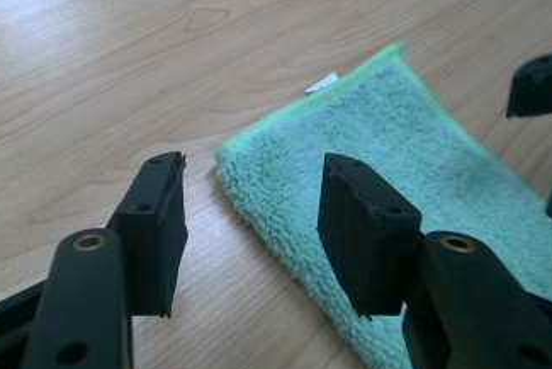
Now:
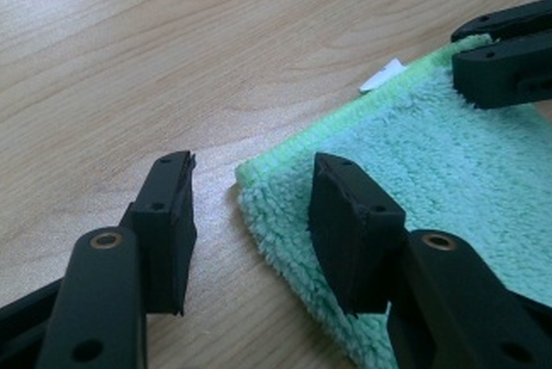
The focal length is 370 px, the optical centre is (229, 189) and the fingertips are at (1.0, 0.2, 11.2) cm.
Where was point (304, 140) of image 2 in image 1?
[261, 126]
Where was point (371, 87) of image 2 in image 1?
[313, 89]
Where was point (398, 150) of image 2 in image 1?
[332, 137]
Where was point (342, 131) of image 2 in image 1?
[288, 120]
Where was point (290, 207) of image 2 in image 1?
[252, 172]
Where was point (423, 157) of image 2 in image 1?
[350, 144]
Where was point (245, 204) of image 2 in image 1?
[221, 175]
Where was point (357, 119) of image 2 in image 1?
[300, 113]
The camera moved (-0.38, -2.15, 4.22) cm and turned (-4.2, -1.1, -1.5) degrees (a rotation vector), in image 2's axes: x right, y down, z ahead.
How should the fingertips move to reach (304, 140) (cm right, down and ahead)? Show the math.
In image 1: (261, 126)
Lens distortion: small
Without the rotation = (261, 126) rotated by (4.2, 1.1, 1.5) degrees = (271, 99)
Parallax in y = 99 − 140 = -41 px
Pixels from centre = 99 − 189 = -90 px
Depth = (focal length × move down − pixels from centre × move ahead) ÷ parallax = (370 × (-2.15) − (-90) × 4.22) ÷ (-41) = (-795.5 − (-379.8)) ÷ (-41) = -415.7 ÷ (-41) = 10.1 cm
Right of the camera = (x − centre x) × depth ÷ focal length = (304 − 229) × 10.1 ÷ 370 = 2.0 cm
Down from the camera = (y − centre y) × depth ÷ focal length = (140 − 189) × 10.1 ÷ 370 = -1.3 cm
Offset = (right, down, depth) − fingertips = (2.0, -1.3, 10.1) − (1.0, 0.2, 11.2) = (1.0, -1.5, -1.1) cm
Would closing now pinch that exact spot? maybe
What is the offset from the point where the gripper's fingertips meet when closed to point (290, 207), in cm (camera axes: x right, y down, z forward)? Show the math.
In image 1: (252, 172)
Lens distortion: small
Without the rotation = (252, 172) rotated by (4.2, 1.1, 1.5) degrees = (260, 145)
Parallax in y = 145 − 207 = -62 px
Pixels from centre = 145 − 189 = -44 px
Depth = (focal length × move down − pixels from centre × move ahead) ÷ parallax = (370 × (-2.15) − (-44) × 4.22) ÷ (-62) = (-795.5 − (-185.68)) ÷ (-62) = -609.82 ÷ (-62) = 9.8 cm
Right of the camera = (x − centre x) × depth ÷ focal length = (290 − 229) × 9.8 ÷ 370 = 1.6 cm
Down from the camera = (y − centre y) × depth ÷ focal length = (207 − 189) × 9.8 ÷ 370 = 0.5 cm
Offset = (right, down, depth) − fingertips = (1.6, 0.5, 9.8) − (1.0, 0.2, 11.2) = (0.6, 0.3, -1.4) cm
Would closing now pinch that exact spot? yes
